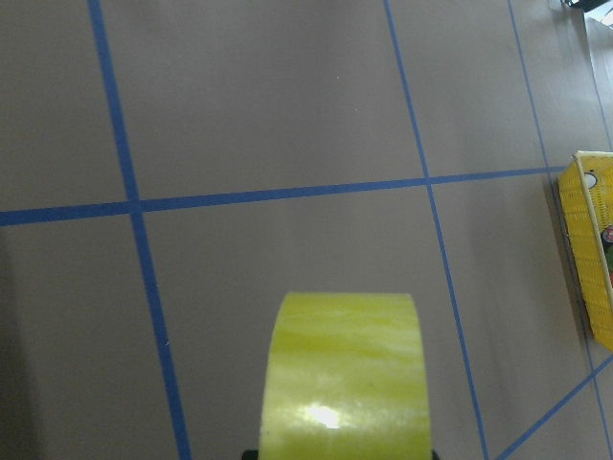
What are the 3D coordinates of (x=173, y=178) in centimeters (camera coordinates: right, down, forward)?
(-11.6, -4.6, 38.8)

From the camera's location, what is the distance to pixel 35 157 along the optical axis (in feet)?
1.068

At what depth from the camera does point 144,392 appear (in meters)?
0.346

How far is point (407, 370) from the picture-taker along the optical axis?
13.8cm

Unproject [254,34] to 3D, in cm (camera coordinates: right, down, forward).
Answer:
(-5.5, -20.9, 46.9)

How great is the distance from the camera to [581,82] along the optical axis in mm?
1048

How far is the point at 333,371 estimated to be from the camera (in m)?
0.137

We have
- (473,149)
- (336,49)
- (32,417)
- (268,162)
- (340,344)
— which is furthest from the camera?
(473,149)

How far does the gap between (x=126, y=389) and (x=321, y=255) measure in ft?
0.745

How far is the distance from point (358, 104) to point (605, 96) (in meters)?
0.945

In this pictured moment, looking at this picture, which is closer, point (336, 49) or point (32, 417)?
point (32, 417)

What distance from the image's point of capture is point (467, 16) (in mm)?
762

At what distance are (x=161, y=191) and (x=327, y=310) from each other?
265 mm

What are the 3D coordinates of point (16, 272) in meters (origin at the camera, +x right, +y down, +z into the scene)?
(-0.201, 0.028, 0.307)

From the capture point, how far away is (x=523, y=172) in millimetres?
793

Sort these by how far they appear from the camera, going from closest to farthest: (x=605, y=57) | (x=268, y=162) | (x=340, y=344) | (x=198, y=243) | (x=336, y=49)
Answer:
1. (x=340, y=344)
2. (x=198, y=243)
3. (x=268, y=162)
4. (x=336, y=49)
5. (x=605, y=57)

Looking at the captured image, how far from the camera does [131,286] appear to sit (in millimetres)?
353

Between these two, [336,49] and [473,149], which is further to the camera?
[473,149]

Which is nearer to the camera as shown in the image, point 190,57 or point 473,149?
point 190,57

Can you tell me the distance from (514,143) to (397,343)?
75.5 centimetres

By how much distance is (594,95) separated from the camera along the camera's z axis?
1.091 meters

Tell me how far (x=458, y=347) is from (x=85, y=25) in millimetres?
555

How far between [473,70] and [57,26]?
0.627 metres
